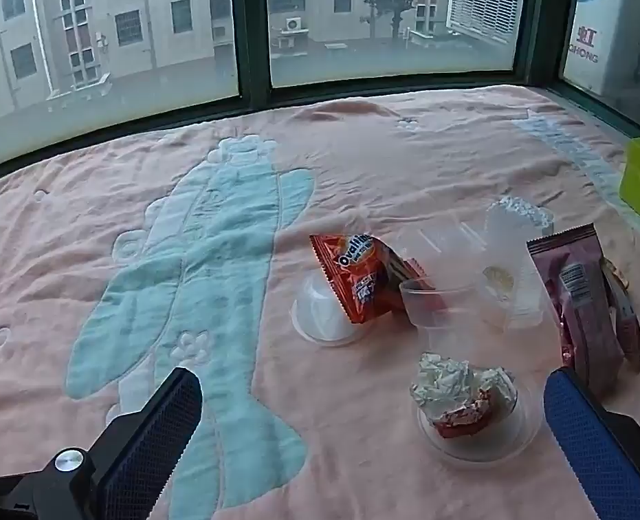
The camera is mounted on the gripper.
Could you estimate how much farther pixel <372, 104> is from the camera than pixel <107, 266>? No need to be exact.
Answer:
261 millimetres farther.
From the camera's viewpoint, is pixel <462, 131> closer in than pixel <181, 497>?
Answer:
nope
camera-to-pixel <217, 125> minus camera-to-pixel <62, 435>? No need to be exact.
Answer:
393 millimetres, approximately.
Please tell me the depth of pixel <591, 14> as seen from the camera. No need to be exact.
Answer:
Close to 814 millimetres.
Measure pixel <462, 131> to pixel <217, 125>, straight line. No need to be exact.
Answer:
Somewhere around 394 millimetres.
how far away is pixel <181, 497> from pixel <372, 104>
No need to be exact.
Answer:
Approximately 631 millimetres.
